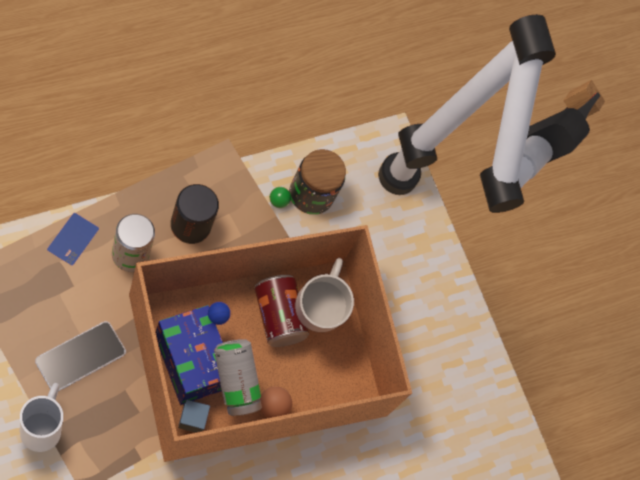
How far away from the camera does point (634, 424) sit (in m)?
3.570

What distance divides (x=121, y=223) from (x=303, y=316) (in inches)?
13.52

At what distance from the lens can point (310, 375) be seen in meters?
2.445

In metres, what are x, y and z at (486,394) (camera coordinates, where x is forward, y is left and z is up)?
(2.503, -0.299, -0.277)

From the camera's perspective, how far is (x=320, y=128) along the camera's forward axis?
368.0 centimetres

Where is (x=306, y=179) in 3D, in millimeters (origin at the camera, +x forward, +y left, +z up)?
(2447, 24, 106)

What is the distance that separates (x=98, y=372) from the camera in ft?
7.789

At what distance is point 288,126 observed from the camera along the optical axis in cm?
366.3

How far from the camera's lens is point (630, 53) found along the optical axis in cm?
395.9

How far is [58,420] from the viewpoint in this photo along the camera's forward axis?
2299mm

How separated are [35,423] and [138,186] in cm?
46.6

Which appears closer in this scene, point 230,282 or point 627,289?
point 230,282

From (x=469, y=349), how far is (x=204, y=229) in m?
0.528

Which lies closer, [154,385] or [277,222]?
[154,385]

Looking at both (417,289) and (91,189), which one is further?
(91,189)

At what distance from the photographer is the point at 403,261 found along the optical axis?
2559mm

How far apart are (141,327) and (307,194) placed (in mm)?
383
